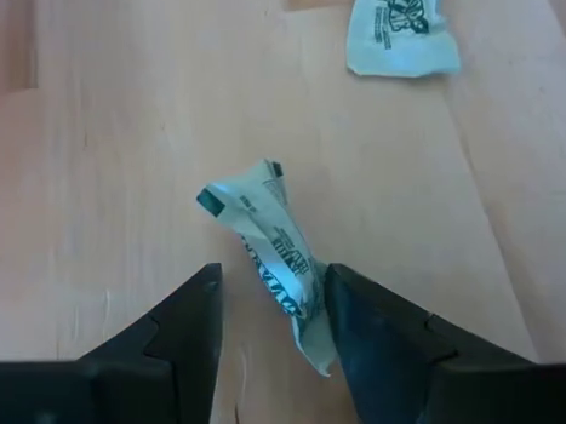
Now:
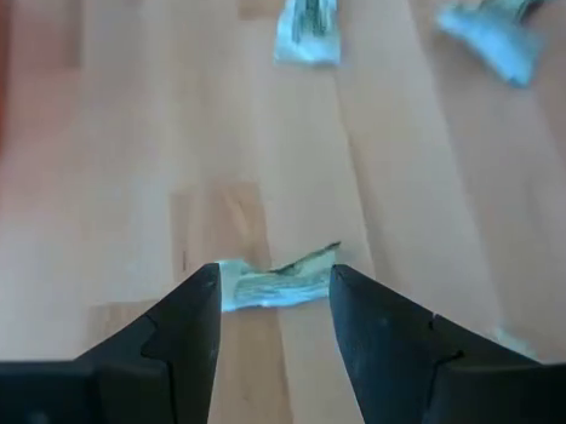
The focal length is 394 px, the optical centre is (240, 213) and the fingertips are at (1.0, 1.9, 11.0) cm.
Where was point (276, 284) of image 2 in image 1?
out of view
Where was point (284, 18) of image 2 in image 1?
[359, 7]
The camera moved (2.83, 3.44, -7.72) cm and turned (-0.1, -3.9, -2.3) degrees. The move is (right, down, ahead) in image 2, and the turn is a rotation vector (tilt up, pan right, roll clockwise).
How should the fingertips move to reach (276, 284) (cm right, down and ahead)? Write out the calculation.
Same point in image 1: out of view, so can't triangulate
Depth ~ 16.1 cm
Right of the camera = (x - centre x) * depth / focal length = (276 - 240) * 16.1 / 394 = 1.5 cm
Down from the camera = (y - centre y) * depth / focal length = (284 - 213) * 16.1 / 394 = 2.9 cm
Offset = (right, down, depth) - fingertips = (1.5, 2.9, 16.1) - (1.0, 1.9, 11.0) = (0.5, 1.0, 5.1) cm
Between the fingers? no
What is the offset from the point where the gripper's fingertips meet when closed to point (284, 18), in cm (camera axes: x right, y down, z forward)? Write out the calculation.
Same point in image 1: (359, 7)
Lens distortion: small
Corrected for the turn = (359, 7) rotated by (0.1, 3.9, 2.3) degrees = (398, 7)
Disparity in x = 398 - 284 = 114 px
Pixels from centre = 398 - 240 = 158 px
Depth = (focal length * move right - pixels from centre * move ahead) / disparity = (394 * 2.83 - 158 * (-7.72)) / 114 = (1115.02 - (-1219.76)) / 114 = 2334.78 / 114 = 20.5 cm
Right of the camera = (x - centre x) * depth / focal length = (284 - 240) * 20.5 / 394 = 2.3 cm
Down from the camera = (y - centre y) * depth / focal length = (18 - 213) * 20.5 / 394 = -10.1 cm
Offset = (right, down, depth) - fingertips = (2.3, -10.1, 20.5) - (1.0, 1.9, 11.0) = (1.3, -12.0, 9.5) cm
Between the fingers? no
